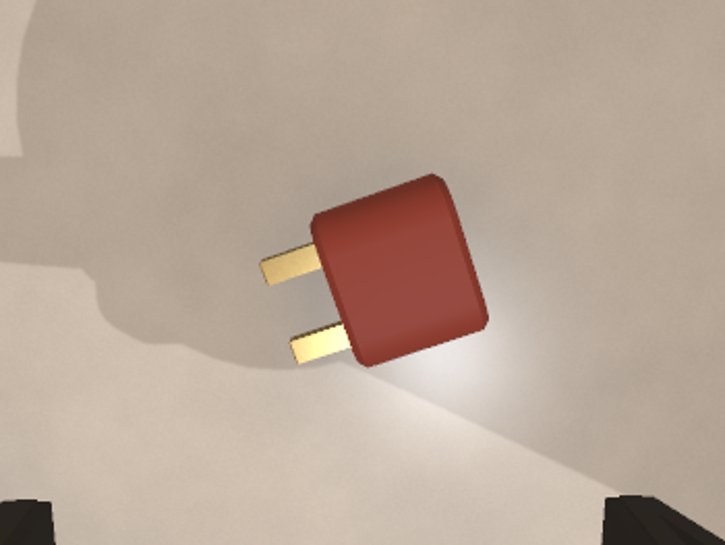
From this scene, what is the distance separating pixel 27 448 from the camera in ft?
0.704

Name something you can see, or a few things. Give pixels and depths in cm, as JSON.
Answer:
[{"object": "plug", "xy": [388, 274], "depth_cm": 18.5}]

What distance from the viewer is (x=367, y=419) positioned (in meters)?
0.217

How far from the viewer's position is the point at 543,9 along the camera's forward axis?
0.194 m

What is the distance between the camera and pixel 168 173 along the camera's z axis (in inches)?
7.83

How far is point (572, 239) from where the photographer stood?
207mm

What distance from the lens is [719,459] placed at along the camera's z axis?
22.3cm
